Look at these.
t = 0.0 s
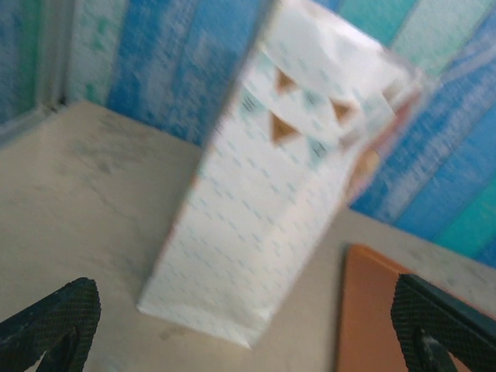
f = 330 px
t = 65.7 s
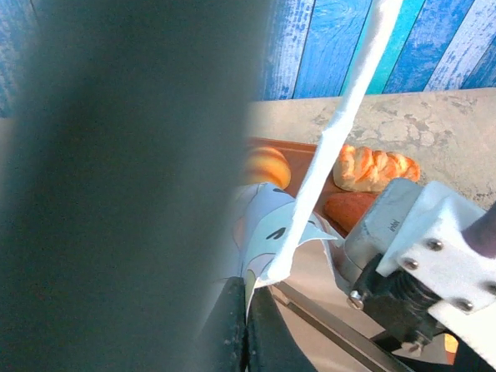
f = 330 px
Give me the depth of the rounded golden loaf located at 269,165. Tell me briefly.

40.4 cm, roughly.

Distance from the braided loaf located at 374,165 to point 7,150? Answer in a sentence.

My estimate is 49.3 cm.

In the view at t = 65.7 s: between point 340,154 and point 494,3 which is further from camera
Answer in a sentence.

Point 494,3 is farther.

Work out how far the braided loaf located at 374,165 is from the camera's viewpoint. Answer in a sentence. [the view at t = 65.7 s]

I'd say 43.1 cm.

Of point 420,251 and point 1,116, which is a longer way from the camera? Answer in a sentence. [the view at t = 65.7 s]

Point 1,116, it's more distant.

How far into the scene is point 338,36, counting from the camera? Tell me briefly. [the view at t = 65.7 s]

53.0 cm or so.

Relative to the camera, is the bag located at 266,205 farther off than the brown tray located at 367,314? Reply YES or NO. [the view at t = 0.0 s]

NO.

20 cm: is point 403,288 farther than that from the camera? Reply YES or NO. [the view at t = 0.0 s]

NO.

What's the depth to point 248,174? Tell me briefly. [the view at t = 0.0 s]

Estimated at 18.8 cm.

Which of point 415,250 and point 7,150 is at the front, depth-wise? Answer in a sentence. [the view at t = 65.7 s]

The nearer one is point 415,250.

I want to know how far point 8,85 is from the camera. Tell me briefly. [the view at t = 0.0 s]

Roughly 43.5 cm.

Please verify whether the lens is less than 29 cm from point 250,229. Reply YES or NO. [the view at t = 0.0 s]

YES.

